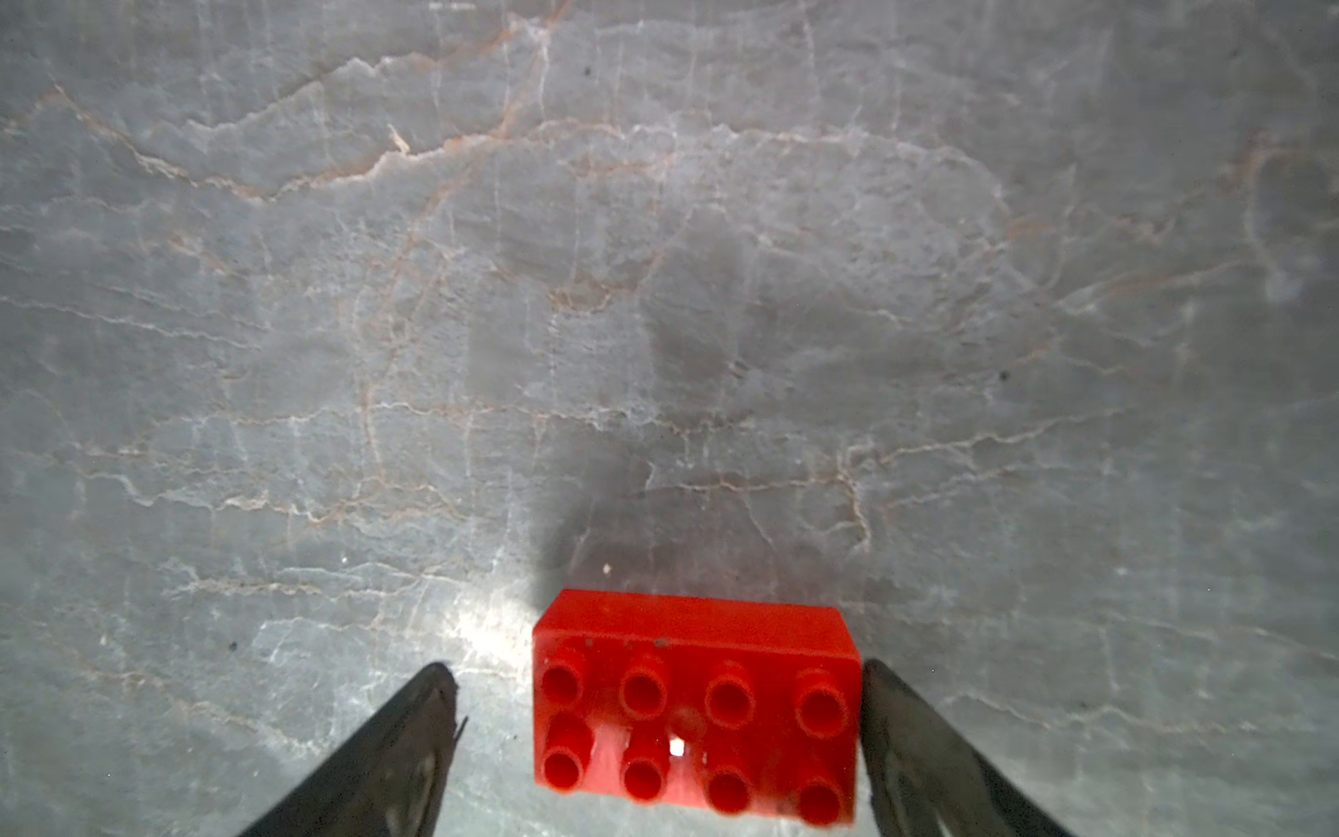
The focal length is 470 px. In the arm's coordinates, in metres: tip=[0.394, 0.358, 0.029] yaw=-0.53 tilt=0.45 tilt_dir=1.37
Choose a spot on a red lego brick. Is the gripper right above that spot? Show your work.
Red lego brick: at (695, 702)
Spot straight below the gripper: (658, 684)
Gap right in the image ≈ 0.008 m
Gap up in the image ≈ 0.000 m
Image right, in the arm's axes = (cos(yaw), sin(yaw)) = (cos(-0.53), sin(-0.53)) = (0.863, -0.506)
Image up, in the arm's axes = (-sin(yaw), cos(yaw)) = (0.506, 0.863)
Move = gap right × image right + gap up × image up = 0.008 × (0.863, -0.506) + 0.000 × (0.506, 0.863) = (0.007, -0.004) m
Goal = tip + move = (0.394, 0.358) + (0.007, -0.004) = (0.401, 0.354) m
Length of the move = √(0.007² + (-0.004)²) = 0.008 m
Lined up (within 0.02 m)? 0.008 < 0.02, so yes
